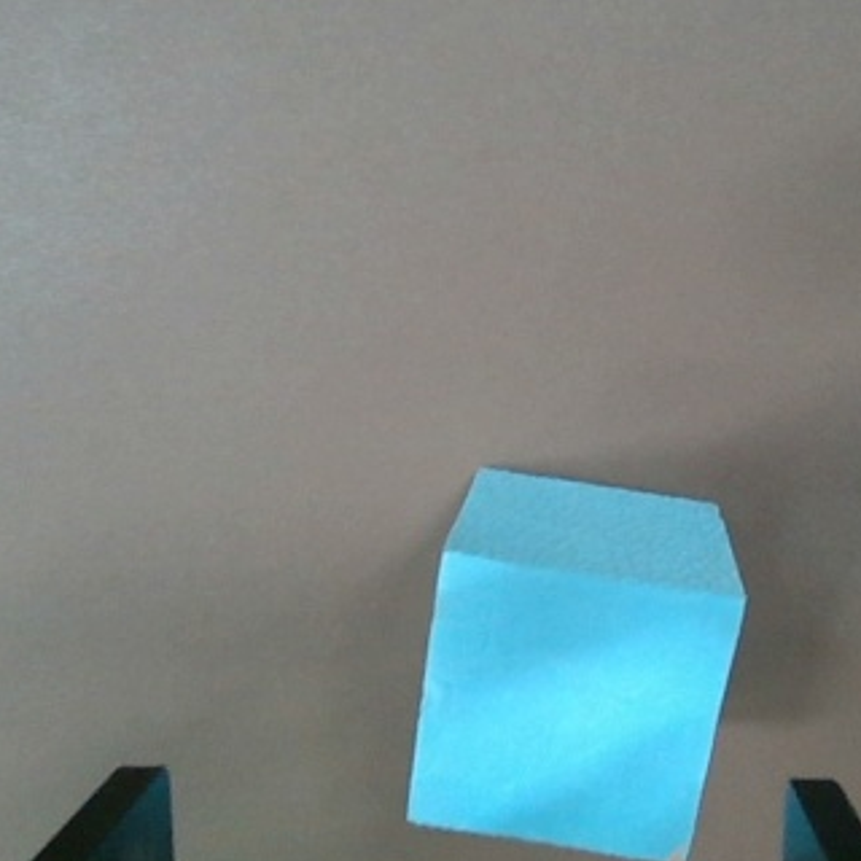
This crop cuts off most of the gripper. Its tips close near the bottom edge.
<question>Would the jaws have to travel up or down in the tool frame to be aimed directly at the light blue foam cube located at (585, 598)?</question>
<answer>In the end effector's frame, pointing straight at the light blue foam cube located at (585, 598) requires the gripper to move up.</answer>
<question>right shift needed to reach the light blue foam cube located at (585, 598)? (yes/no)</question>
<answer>yes</answer>
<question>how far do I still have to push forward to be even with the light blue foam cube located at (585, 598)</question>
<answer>The light blue foam cube located at (585, 598) is 0.036 m ahead.</answer>
